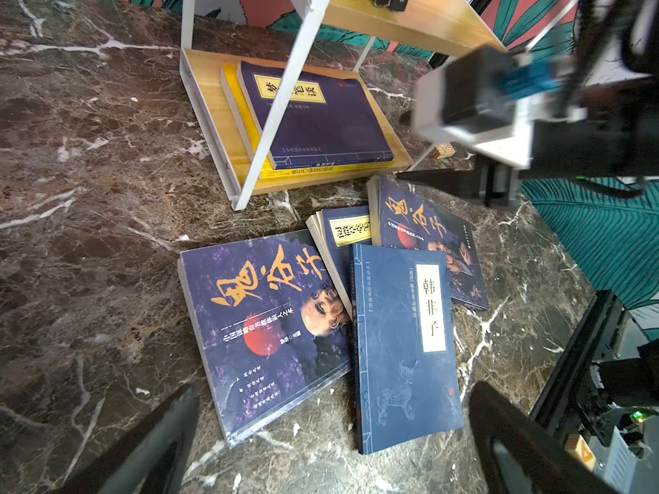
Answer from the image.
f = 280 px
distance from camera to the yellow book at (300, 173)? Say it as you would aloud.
Thirteen inches.
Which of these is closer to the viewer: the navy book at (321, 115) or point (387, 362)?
Point (387, 362).
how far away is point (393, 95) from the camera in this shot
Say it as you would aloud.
Twenty-four inches.
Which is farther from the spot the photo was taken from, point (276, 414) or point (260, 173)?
Point (260, 173).
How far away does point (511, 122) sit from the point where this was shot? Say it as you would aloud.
Six inches.
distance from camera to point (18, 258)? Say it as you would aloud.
Eight inches.
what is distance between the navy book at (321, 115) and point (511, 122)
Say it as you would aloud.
Ten inches.
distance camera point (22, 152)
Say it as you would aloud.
Ten inches.
